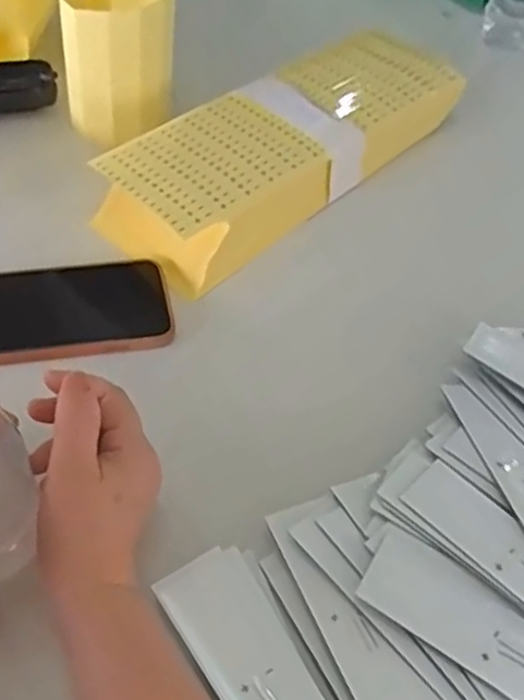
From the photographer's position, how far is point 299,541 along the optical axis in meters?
0.389

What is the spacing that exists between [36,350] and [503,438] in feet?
1.007

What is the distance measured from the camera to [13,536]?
14.14 inches

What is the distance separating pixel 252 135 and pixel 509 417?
28.5 cm

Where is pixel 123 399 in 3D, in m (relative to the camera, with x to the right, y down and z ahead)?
(-0.075, 0.028, 0.373)

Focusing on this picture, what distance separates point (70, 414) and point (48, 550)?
0.223 feet

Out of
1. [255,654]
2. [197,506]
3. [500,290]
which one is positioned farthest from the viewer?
[500,290]

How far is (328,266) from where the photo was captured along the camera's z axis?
22.85 inches

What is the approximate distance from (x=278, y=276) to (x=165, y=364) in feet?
0.423

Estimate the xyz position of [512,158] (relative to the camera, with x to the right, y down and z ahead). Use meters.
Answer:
(0.237, -0.181, 0.717)

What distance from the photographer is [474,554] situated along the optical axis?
39.5cm

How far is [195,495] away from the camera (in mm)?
413

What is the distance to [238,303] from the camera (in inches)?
20.73

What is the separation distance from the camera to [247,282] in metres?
0.540

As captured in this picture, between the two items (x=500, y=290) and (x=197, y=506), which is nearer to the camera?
(x=197, y=506)

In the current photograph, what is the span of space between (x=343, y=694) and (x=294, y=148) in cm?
39.2

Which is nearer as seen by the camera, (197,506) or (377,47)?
(197,506)

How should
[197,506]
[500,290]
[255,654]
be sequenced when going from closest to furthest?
1. [255,654]
2. [197,506]
3. [500,290]

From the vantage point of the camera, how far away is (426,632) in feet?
1.190

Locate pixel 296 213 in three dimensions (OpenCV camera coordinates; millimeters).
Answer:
(25, -107, 574)

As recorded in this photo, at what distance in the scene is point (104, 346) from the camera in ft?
1.550

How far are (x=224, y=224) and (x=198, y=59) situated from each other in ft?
1.058

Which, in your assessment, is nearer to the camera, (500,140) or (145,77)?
(145,77)
